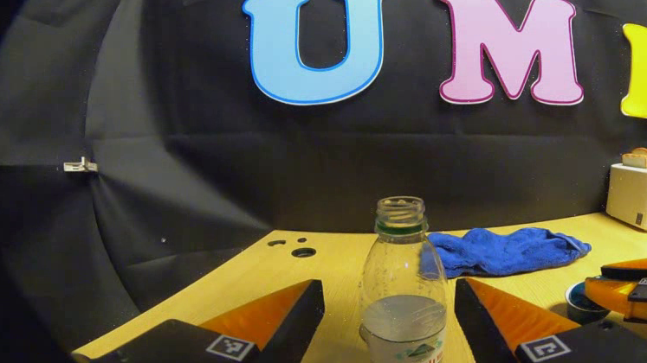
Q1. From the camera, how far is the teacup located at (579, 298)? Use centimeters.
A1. 18.5 cm

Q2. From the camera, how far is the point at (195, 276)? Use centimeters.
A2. 62.4 cm

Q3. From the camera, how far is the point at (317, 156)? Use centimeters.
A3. 55.6 cm

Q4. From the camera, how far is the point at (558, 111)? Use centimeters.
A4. 40.1 cm

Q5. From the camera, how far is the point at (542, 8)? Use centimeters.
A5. 33.0 cm

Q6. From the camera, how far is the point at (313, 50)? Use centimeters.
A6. 47.1 cm

